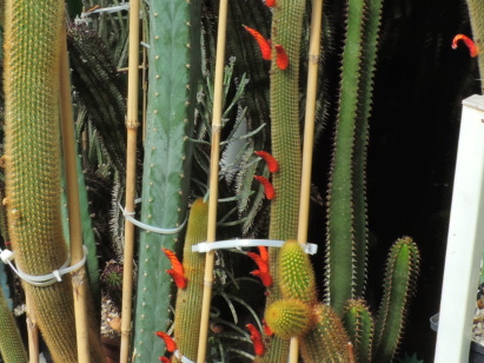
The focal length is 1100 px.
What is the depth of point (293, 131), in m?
1.109
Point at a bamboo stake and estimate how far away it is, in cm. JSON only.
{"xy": [212, 171], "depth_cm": 111.2}
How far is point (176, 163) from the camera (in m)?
1.127
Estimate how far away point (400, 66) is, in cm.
134.1
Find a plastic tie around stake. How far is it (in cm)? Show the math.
Location: (46, 277)
Opposite edges: (0, 261), (83, 268)
Apparent size = √((83 − 0)² + (268 − 261)²) = 83 px
Actual size ≈ 7.1 cm
Distance = focal length × actual size ÷ apparent size = 1100 × 7.1 ÷ 83 = 94.1 cm
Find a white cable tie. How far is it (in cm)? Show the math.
Location: (246, 244)
Opposite edges: (193, 244), (317, 244)
Apparent size = 317 − 193 = 124 px
Actual size ≈ 12.1 cm
Distance = focal length × actual size ÷ apparent size = 1100 × 12.1 ÷ 124 = 107.3 cm
